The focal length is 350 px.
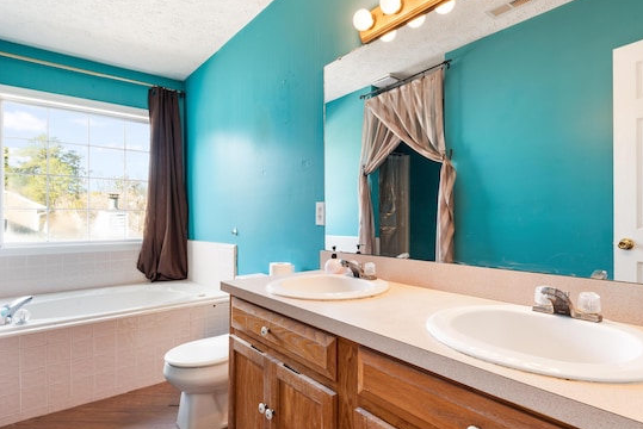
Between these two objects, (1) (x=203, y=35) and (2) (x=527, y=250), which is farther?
(1) (x=203, y=35)

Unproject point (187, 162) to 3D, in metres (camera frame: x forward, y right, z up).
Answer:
(3.65, -1.36, 0.52)

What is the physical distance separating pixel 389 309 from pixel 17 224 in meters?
3.40

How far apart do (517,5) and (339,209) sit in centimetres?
106

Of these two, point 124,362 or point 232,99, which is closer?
point 124,362

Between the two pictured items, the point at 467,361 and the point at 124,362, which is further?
the point at 124,362

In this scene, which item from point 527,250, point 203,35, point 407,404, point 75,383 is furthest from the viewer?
point 203,35

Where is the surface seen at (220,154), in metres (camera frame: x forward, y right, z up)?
(3.06, -0.87, 0.51)

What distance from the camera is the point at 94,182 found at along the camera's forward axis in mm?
3359

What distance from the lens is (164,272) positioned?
3.41m

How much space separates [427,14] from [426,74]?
24 centimetres

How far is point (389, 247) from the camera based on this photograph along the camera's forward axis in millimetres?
1554

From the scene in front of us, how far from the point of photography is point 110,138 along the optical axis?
3.45 metres

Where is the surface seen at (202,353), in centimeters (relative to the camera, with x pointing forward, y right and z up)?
(184, -63, -73)

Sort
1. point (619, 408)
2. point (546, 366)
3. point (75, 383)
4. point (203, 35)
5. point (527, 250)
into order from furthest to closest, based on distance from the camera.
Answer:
point (203, 35) → point (75, 383) → point (527, 250) → point (546, 366) → point (619, 408)

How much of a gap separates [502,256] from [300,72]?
5.12 ft

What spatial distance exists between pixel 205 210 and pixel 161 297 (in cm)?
88

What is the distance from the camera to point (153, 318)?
240 centimetres

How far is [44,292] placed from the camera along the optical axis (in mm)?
2951

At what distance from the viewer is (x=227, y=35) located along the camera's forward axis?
2833 mm

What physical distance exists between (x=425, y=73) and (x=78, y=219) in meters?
3.27

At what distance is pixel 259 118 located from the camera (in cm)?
253

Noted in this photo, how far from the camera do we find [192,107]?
11.7 feet
